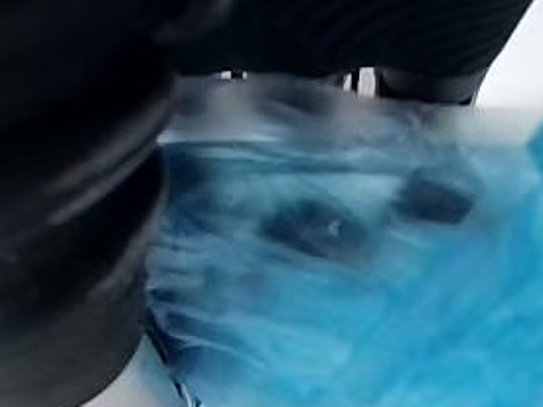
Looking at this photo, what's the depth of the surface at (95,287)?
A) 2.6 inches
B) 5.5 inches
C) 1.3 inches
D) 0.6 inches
A) 2.6 inches

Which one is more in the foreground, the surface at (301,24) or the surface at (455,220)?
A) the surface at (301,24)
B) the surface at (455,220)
A) the surface at (301,24)

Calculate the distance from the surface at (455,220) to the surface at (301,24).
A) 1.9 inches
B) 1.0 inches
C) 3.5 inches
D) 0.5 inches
A) 1.9 inches

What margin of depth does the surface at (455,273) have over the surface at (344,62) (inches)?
0.8 inches

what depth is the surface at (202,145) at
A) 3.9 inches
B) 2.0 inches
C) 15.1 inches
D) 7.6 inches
A) 3.9 inches

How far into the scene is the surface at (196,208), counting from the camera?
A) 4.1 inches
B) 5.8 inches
A) 4.1 inches

